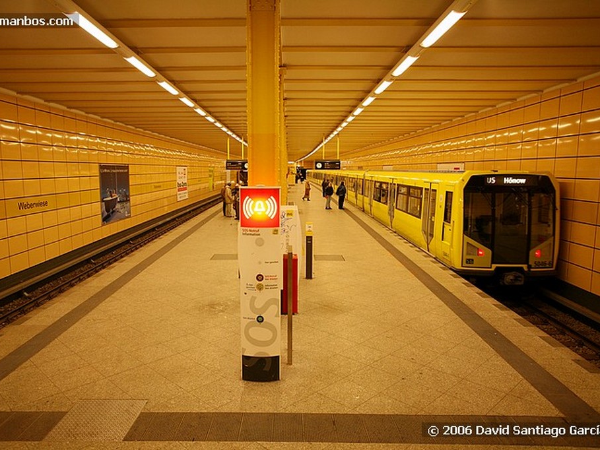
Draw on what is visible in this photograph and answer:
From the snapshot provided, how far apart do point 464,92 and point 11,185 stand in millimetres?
10094

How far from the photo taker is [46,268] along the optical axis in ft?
29.9

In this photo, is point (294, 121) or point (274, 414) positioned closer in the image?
point (274, 414)

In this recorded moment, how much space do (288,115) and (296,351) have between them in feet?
33.4

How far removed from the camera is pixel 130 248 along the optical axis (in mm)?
11891

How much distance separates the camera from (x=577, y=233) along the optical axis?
7.63 m

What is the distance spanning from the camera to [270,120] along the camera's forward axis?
4732mm

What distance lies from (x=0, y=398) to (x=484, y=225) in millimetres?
7924

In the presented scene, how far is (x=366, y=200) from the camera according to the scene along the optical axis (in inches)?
785

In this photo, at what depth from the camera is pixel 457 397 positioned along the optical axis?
4.00 meters

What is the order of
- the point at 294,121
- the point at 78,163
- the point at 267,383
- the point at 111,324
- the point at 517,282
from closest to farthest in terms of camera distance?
1. the point at 267,383
2. the point at 111,324
3. the point at 517,282
4. the point at 78,163
5. the point at 294,121

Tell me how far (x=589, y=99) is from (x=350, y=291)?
564cm

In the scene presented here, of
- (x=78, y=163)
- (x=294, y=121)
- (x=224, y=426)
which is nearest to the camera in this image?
(x=224, y=426)

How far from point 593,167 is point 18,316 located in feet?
34.9

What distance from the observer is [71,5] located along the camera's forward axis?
13.6 ft

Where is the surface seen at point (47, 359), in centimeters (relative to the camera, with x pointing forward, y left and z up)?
(465, 308, -164)

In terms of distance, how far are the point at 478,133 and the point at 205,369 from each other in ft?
36.0

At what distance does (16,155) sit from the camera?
26.3ft

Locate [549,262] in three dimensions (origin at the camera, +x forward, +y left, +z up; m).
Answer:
(7.83, -4.88, -0.73)

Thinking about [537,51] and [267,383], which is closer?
[267,383]

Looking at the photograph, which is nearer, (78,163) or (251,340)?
(251,340)

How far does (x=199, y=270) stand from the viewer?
8.77 metres

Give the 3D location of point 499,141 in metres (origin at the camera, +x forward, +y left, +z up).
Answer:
(10.70, -5.34, 2.24)
